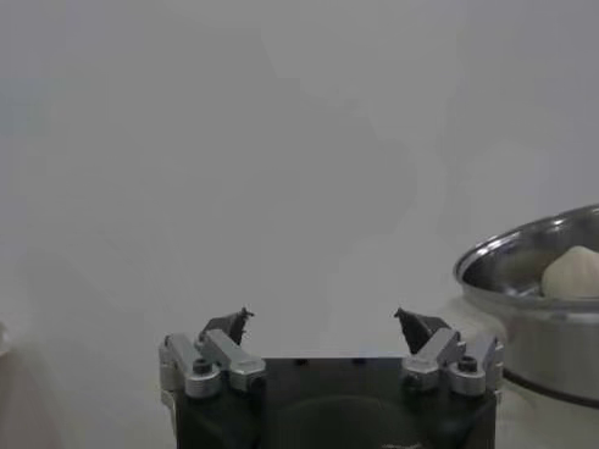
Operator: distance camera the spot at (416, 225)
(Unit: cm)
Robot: Maybe 66.0 cm.
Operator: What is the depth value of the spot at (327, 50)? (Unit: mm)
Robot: That's 623 mm.
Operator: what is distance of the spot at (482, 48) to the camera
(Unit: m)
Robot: It's 0.636 m away.
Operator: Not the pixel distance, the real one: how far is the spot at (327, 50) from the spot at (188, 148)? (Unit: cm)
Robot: 26.4 cm or so.
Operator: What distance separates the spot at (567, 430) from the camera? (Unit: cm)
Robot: Maybe 27.4 cm.
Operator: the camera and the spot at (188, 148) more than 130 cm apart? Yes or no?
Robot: No
